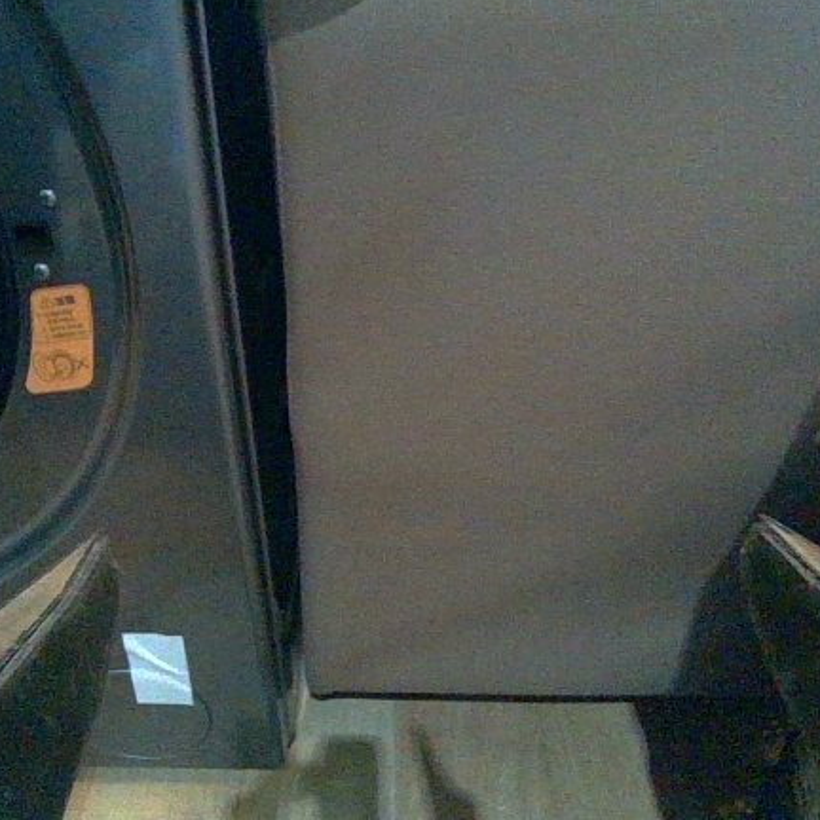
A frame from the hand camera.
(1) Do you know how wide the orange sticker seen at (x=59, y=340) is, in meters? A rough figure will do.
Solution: 0.03
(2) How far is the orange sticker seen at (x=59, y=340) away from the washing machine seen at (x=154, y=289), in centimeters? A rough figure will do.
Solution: 6
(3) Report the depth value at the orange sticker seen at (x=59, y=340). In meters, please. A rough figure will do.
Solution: 0.41
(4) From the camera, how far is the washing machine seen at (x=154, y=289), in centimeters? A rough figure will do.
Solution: 39
